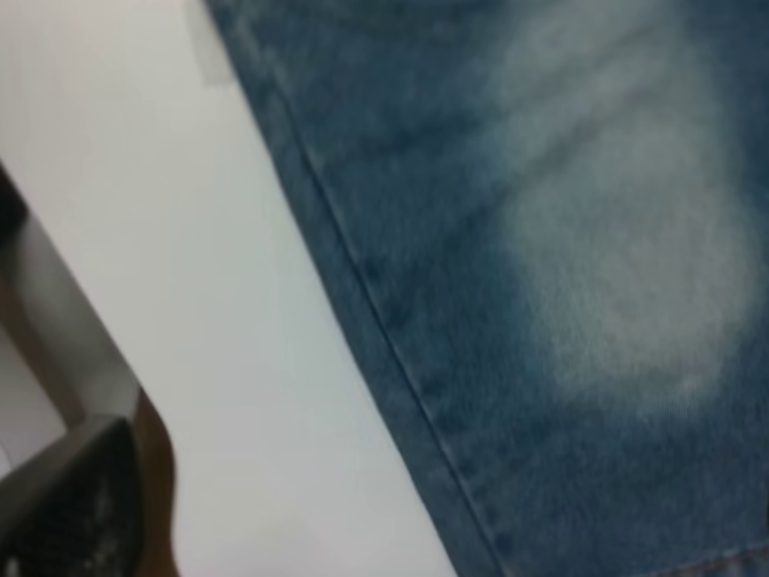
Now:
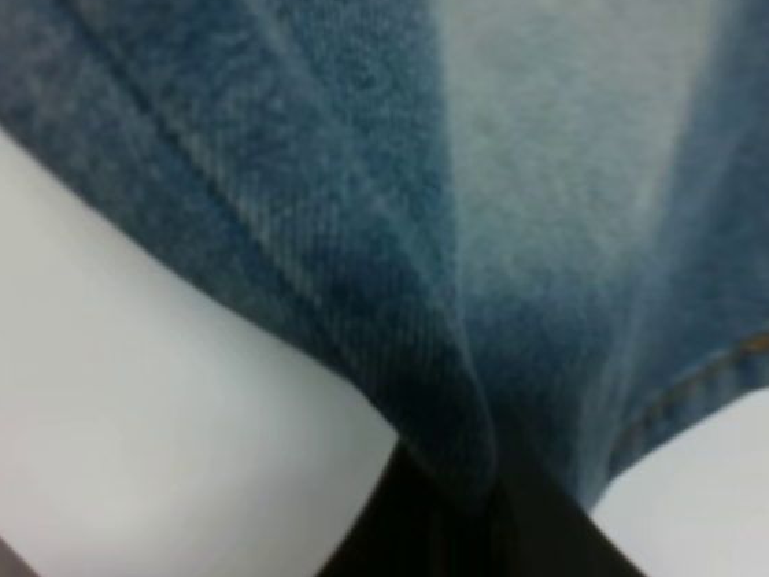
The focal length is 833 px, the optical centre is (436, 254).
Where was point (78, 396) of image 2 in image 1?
out of view
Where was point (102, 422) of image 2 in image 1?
out of view
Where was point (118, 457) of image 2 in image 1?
out of view
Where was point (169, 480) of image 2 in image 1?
out of view
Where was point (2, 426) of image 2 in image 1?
out of view
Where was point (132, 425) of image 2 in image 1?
out of view
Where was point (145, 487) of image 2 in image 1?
out of view
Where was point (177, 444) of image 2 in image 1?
out of view
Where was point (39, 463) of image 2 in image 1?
out of view
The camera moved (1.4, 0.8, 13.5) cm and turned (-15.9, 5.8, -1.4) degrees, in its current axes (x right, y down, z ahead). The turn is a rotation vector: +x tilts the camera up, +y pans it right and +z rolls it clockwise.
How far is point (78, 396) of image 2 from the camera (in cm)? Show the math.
Same point in image 1: out of view, so can't triangulate
Depth ≈ 21.0 cm
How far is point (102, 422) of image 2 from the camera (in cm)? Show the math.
Same point in image 1: out of view, so can't triangulate
Depth ≈ 21.5 cm
